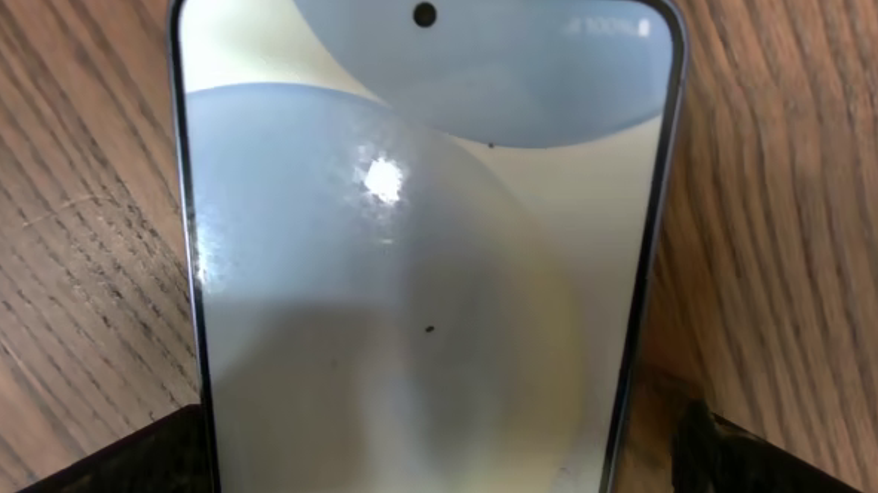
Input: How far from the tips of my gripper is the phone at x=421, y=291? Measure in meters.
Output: Approximately 0.030 m.
